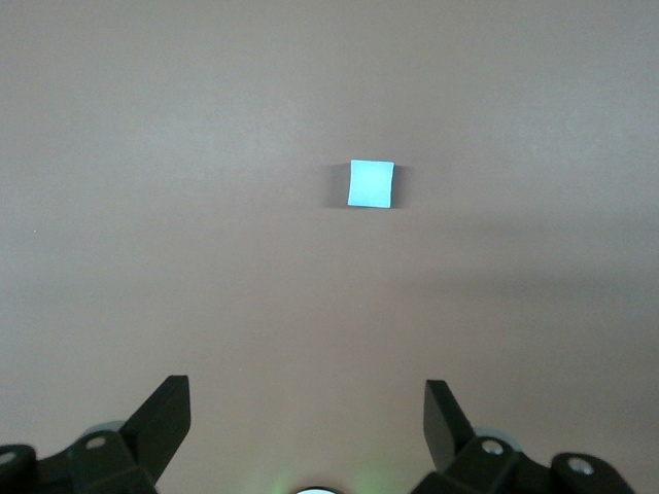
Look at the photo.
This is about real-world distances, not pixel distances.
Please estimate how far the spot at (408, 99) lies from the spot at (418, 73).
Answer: about 3.8 centimeters
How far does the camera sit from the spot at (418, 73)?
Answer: about 57.3 centimeters
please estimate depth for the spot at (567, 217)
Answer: about 59.0 centimeters
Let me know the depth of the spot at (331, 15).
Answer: about 56.9 centimeters
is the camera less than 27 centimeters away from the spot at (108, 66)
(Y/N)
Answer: N
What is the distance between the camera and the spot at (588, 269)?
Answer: about 60.0 centimeters
